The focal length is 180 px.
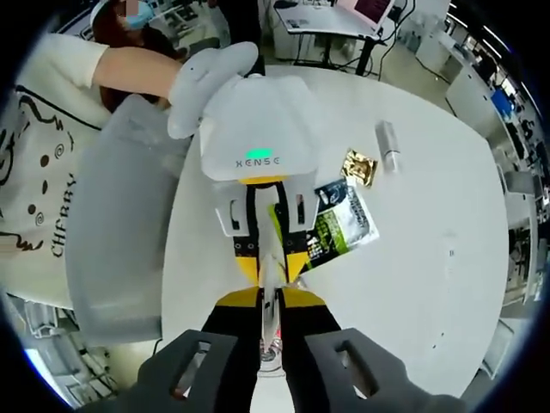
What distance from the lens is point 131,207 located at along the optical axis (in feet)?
0.90

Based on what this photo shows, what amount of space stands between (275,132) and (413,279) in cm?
35.7

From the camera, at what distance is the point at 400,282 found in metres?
0.25

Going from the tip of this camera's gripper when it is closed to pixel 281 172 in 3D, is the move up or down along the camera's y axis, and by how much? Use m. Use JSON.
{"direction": "up", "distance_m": 0.071}

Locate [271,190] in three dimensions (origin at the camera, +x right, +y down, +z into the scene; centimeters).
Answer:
(0.0, -2.8, 30.4)

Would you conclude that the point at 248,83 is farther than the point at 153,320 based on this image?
No

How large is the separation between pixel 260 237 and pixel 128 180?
10.77 inches

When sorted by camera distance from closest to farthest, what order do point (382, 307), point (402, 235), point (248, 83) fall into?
1. point (248, 83)
2. point (382, 307)
3. point (402, 235)

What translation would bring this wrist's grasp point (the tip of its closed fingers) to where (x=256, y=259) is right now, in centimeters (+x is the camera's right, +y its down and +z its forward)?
(-2.6, -0.5, 4.5)

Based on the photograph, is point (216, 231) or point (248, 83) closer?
point (248, 83)

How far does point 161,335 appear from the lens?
0.795 feet

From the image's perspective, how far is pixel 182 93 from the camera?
6.4cm

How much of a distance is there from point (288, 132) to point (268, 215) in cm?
22.3

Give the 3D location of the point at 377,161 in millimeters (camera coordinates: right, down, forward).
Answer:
(210, -91, 307)

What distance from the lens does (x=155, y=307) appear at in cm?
27.2

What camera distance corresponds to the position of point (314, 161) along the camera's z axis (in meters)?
0.08

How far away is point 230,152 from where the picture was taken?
0.252 feet

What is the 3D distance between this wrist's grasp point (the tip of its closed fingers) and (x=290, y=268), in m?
0.05

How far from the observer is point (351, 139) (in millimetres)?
323

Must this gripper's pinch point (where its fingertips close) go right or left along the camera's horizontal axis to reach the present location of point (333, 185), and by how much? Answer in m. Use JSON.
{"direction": "right", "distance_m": 0.096}

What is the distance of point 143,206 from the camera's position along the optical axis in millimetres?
301

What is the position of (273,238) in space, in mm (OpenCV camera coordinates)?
(4, 49, 282)

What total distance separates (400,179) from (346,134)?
5.67 inches

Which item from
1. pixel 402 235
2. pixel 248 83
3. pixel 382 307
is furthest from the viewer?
pixel 402 235

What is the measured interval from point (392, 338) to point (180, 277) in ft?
1.34

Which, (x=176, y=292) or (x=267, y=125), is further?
(x=176, y=292)

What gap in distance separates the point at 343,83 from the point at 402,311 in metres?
0.54
